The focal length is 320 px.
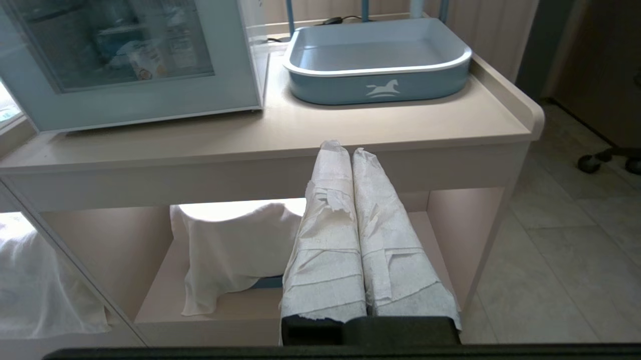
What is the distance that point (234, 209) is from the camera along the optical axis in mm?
751

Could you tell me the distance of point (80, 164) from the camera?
49.3 centimetres

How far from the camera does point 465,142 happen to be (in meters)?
0.464

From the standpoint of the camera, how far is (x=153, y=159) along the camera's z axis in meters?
0.487

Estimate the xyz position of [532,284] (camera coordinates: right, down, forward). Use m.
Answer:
(0.831, 0.406, 1.259)

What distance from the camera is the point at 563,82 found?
2182 mm

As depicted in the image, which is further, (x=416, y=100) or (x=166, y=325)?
(x=166, y=325)

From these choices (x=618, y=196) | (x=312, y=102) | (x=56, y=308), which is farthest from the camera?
(x=618, y=196)

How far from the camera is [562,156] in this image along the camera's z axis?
5.794 feet

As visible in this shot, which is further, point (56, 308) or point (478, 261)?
point (56, 308)

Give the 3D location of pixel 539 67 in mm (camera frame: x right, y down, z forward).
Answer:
(1500, -770, 2194)

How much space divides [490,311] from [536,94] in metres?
1.809

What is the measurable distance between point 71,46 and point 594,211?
6.442ft

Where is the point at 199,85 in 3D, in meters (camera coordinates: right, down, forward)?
(-0.193, -0.154, 0.525)

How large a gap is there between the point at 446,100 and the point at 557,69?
2248 millimetres

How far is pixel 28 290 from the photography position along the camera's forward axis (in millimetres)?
831

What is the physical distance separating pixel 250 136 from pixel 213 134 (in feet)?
0.210

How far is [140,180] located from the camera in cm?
51.6

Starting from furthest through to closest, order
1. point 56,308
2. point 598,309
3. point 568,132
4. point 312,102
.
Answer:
1. point 568,132
2. point 598,309
3. point 56,308
4. point 312,102

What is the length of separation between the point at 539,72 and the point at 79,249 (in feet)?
8.806

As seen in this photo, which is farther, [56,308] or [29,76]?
[56,308]

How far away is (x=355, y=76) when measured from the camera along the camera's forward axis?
54.2 centimetres

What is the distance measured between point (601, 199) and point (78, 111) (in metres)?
2.026
